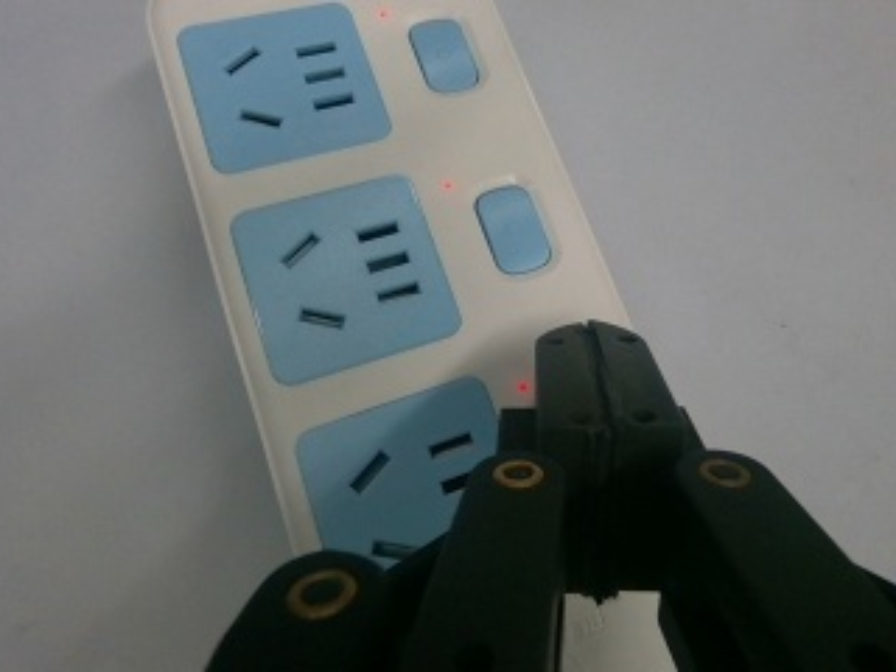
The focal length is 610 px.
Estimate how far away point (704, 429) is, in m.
0.148
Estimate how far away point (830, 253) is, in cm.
16.6
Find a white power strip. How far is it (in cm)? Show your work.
Pixel: (404, 250)
Endpoints: (221, 295), (571, 195)
Apparent size = √((571 - 221)² + (295 - 195)²) = 364 px
True size ≈ 7.0 cm
Depth = focal length · true size / apparent size = 610 · 7.0 / 364 = 11.7 cm
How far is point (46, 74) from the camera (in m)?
0.142
